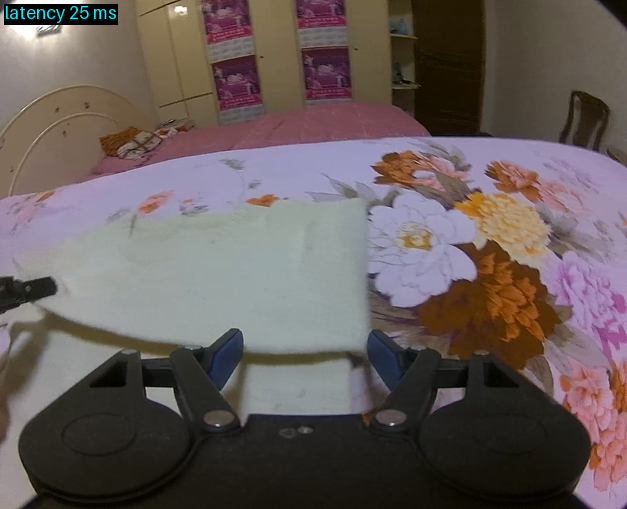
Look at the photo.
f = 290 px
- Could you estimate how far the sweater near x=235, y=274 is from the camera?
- 0.219 m
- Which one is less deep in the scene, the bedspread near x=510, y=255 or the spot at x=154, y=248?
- the bedspread near x=510, y=255
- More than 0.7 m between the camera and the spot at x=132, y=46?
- yes
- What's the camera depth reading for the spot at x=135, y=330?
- 0.169 m
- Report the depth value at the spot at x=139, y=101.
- 1.847 m
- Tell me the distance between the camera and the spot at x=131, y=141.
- 1.588 m
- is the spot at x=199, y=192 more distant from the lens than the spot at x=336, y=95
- no
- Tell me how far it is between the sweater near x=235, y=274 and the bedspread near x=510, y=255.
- 0.238 m
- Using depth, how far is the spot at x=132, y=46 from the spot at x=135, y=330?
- 2.737 m
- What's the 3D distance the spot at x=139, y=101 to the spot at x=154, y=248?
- 2.418 m
